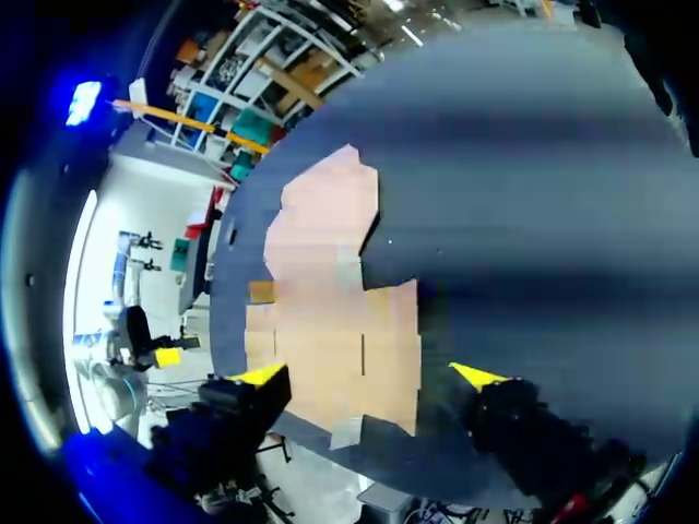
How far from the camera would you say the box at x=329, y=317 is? Approximately 28.2 centimeters.
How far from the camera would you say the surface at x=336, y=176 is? Approximately 31.8 centimeters.
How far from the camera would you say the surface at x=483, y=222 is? Approximately 18.1 centimeters.
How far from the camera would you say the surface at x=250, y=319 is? Approximately 39.6 centimeters.
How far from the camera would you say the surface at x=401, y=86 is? Approximately 26.8 centimeters.
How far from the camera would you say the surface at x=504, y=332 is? Approximately 15.8 centimeters.
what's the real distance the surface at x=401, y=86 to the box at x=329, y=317 37.4 centimeters
